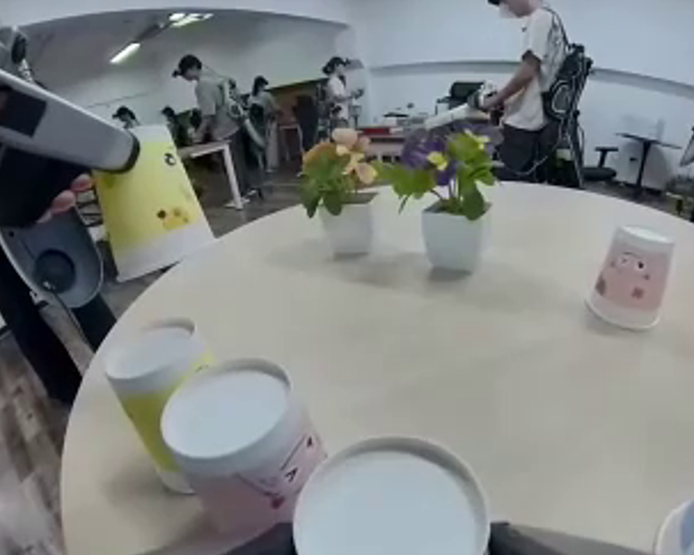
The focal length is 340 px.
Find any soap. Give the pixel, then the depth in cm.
No soap in view

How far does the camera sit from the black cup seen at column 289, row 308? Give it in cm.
Black cup not found

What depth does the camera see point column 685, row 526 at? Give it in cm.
8.3

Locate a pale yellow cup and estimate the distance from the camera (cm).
column 150, row 379, 15.0 centimetres

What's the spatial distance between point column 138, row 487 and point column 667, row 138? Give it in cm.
521.6

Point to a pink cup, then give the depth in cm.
column 243, row 443, 10.6 centimetres

